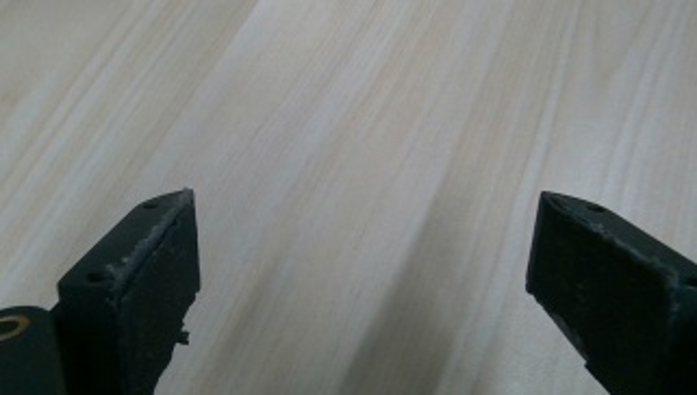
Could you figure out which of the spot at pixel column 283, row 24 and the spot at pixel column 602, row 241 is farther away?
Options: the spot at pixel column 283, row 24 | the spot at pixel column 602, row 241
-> the spot at pixel column 283, row 24
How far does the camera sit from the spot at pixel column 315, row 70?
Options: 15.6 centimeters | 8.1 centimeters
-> 15.6 centimeters
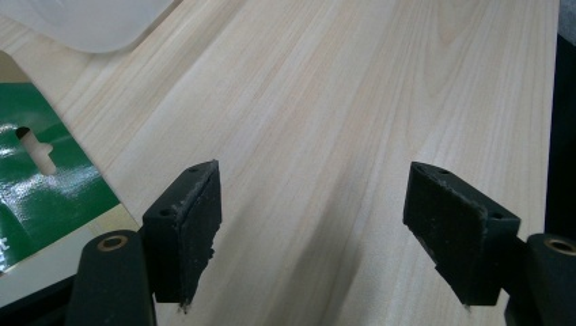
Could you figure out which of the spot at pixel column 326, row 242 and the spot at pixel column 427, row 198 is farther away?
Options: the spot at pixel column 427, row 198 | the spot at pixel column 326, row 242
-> the spot at pixel column 326, row 242
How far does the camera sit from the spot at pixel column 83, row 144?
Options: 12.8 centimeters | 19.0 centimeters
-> 12.8 centimeters
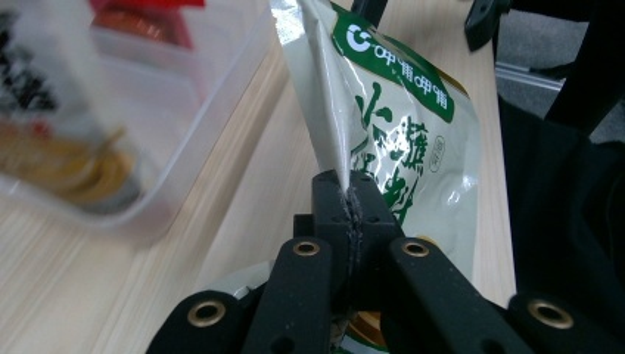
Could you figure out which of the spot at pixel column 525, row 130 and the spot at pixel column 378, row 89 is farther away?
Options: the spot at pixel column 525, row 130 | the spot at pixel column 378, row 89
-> the spot at pixel column 525, row 130
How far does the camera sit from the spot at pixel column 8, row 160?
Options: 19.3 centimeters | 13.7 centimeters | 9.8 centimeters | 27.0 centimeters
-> 13.7 centimeters
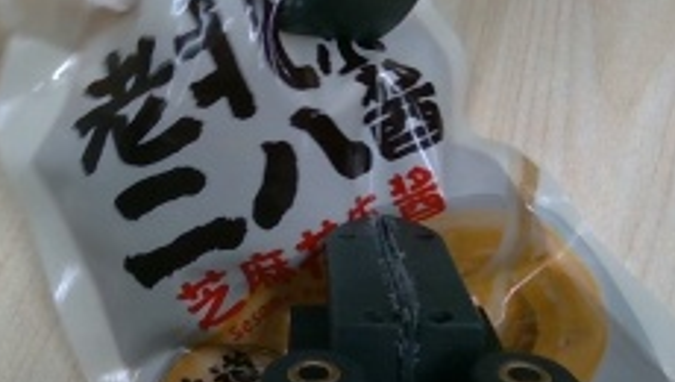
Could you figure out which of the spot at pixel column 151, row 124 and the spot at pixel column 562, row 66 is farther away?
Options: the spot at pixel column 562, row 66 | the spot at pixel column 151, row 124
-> the spot at pixel column 562, row 66
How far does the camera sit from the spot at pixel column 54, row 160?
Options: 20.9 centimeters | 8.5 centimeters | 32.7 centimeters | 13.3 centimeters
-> 8.5 centimeters
